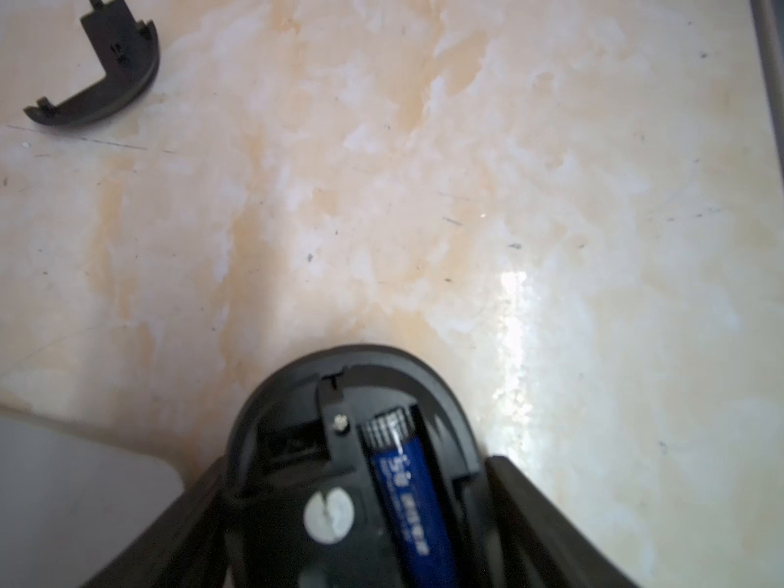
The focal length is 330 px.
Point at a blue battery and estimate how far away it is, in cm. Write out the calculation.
Location: (406, 486)
Edges: (386, 509), (435, 494)
Apparent span = sqrt((435 - 386)**2 + (509 - 494)**2) = 51 px
Actual span ~ 1.1 cm
Distance from the camera = focal length * actual span / apparent span = 330 * 1.1 / 51 = 7.1 cm
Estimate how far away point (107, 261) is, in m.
0.113
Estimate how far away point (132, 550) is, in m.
0.061
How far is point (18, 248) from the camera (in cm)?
11.5
